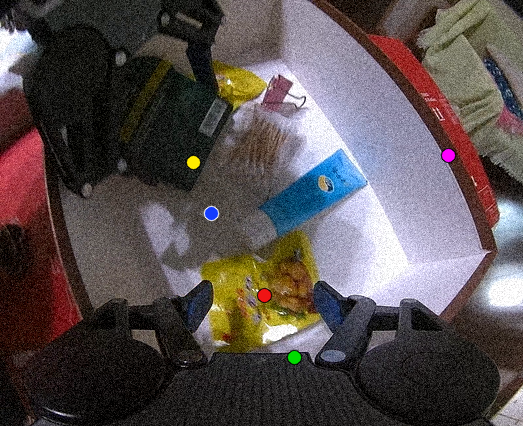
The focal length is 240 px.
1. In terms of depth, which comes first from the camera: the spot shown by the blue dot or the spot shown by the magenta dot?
spot shown by the magenta dot
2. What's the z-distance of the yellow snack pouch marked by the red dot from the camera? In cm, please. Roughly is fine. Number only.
18
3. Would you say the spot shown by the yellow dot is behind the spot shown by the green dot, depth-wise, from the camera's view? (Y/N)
Y.
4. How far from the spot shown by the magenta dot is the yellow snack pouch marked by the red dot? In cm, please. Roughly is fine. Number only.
17
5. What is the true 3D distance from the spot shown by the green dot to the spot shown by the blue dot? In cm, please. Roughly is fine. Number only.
16
